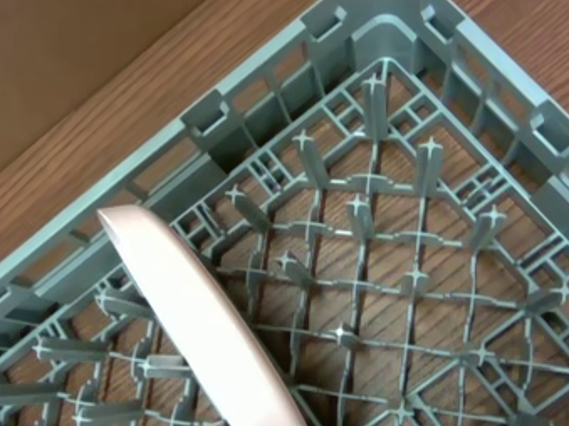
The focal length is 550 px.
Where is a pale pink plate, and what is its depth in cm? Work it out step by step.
Pixel: (212, 354)
Edges: (191, 368), (249, 329)
Size in the image = √((249 - 191)² + (368 - 329)²) = 70 px
True size ≈ 2.7 cm
Distance from the camera = focal length × true size / size in the image = 550 × 2.7 / 70 = 21.2 cm
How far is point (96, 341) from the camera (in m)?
0.415
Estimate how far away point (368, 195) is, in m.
0.390
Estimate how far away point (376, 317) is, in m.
0.378
